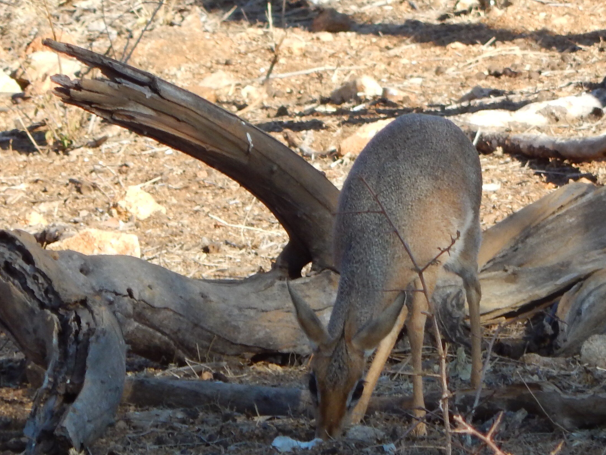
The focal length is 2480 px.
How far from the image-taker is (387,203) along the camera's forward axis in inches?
487

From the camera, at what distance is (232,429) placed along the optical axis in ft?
35.9

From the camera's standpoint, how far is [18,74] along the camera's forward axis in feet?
80.5

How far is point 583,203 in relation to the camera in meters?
14.3

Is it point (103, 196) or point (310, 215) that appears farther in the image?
point (103, 196)

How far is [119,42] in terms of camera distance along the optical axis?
25542 millimetres

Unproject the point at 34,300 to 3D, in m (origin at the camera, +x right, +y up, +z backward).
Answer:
(-1.20, -0.32, -11.07)

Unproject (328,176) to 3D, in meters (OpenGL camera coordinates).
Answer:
(0.20, 0.38, -18.78)

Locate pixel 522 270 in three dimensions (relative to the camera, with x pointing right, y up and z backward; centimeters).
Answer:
(123, -24, -1389)

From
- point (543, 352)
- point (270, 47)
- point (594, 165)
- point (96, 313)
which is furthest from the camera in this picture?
point (270, 47)

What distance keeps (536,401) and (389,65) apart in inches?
538

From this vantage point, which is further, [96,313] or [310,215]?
[310,215]

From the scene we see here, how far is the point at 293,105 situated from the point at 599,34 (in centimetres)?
328

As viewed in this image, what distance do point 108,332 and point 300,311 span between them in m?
0.93

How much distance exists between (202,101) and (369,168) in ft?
3.12

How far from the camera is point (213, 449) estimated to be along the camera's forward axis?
1041cm

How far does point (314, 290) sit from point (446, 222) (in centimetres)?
141

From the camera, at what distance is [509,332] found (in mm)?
13654

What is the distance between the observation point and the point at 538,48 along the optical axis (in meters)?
23.6

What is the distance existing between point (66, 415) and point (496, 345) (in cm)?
372

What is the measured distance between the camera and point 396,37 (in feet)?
83.9

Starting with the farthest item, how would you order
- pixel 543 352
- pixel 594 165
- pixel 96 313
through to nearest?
pixel 594 165
pixel 543 352
pixel 96 313

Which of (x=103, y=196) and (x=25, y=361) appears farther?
(x=103, y=196)
